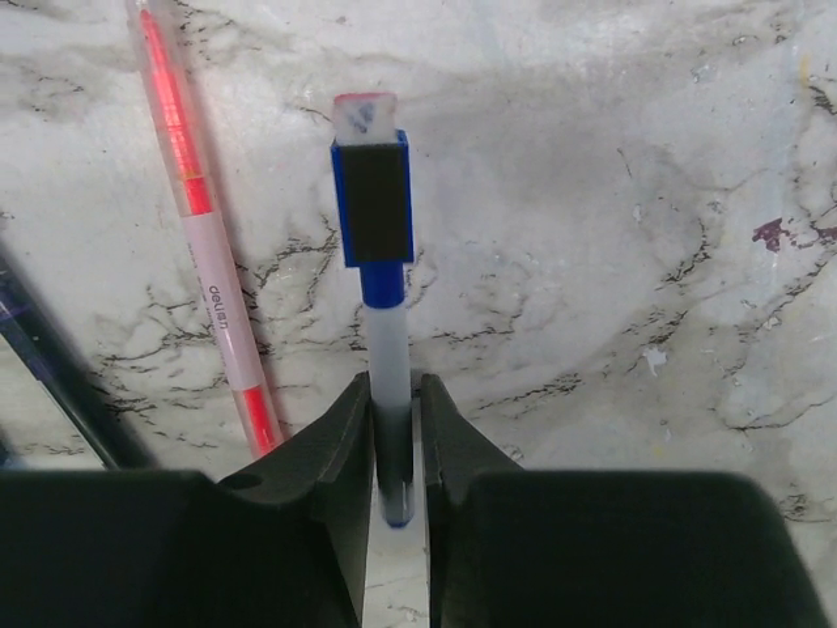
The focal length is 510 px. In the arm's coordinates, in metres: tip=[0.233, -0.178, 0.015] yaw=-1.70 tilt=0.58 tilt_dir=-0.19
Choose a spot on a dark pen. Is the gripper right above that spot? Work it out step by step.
Dark pen: pixel (33, 339)
Going straight down, the gripper lands at: (399, 385)
Offset right in the image ≈ -0.100 m
Offset up in the image ≈ 0.015 m
Image right, in the arm's axes = (cos(yaw), sin(yaw)) = (cos(-1.70), sin(-1.70)) = (-0.129, -0.992)
Image up, in the arm's axes = (-sin(yaw), cos(yaw)) = (0.992, -0.129)
Move = offset right × image right + offset up × image up = -0.100 × (-0.129, -0.992) + 0.015 × (0.992, -0.129) = (0.028, 0.097) m
New position = tip + move = (0.233, -0.178) + (0.028, 0.097) = (0.261, -0.081) m
Distance to move = √(0.028² + 0.097²) = 0.101 m
Lined up (within 0.02 m)? 0.101 ≥ 0.02, so no
